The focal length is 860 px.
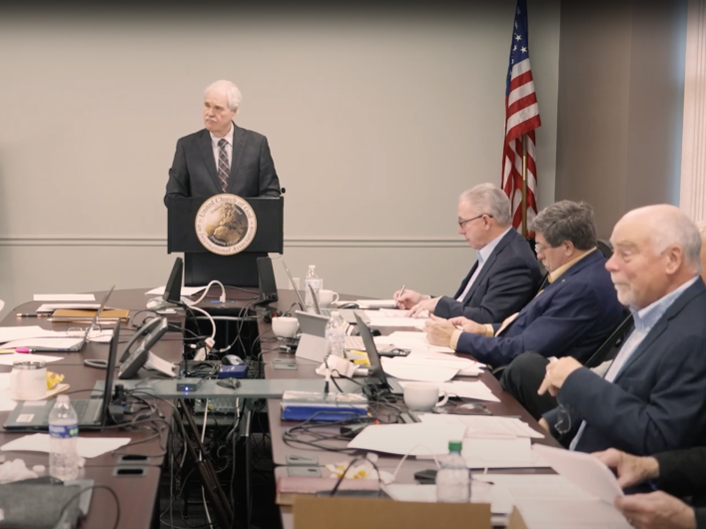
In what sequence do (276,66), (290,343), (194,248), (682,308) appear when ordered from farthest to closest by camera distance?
1. (276,66)
2. (194,248)
3. (290,343)
4. (682,308)

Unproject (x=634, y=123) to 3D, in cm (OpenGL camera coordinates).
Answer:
(187, 94, -570)

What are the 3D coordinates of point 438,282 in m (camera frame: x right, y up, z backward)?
(0.72, -0.15, -7.19)

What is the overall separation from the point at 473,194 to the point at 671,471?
7.42 feet

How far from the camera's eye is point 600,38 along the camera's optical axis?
245 inches

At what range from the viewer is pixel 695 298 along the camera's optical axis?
2.08 m

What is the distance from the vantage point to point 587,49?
6.47 meters

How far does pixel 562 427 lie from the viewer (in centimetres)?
239

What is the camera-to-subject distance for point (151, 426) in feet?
6.65

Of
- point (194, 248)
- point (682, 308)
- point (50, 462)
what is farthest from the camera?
point (194, 248)

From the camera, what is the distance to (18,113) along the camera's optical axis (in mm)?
6825

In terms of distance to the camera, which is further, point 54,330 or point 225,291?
point 225,291

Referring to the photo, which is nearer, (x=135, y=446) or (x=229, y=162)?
(x=135, y=446)

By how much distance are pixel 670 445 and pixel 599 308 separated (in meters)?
1.18

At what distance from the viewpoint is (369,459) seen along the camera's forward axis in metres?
1.81

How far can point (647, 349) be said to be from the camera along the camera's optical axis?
2089 millimetres

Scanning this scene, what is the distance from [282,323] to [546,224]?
1.06m

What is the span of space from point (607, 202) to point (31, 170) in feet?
14.6

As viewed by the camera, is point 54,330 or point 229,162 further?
point 229,162

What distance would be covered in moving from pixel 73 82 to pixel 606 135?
4.13 m

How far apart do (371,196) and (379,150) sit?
1.25 ft

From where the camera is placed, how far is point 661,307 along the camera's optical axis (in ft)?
6.97

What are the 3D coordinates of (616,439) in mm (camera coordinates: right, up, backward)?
(627, -417, -2042)
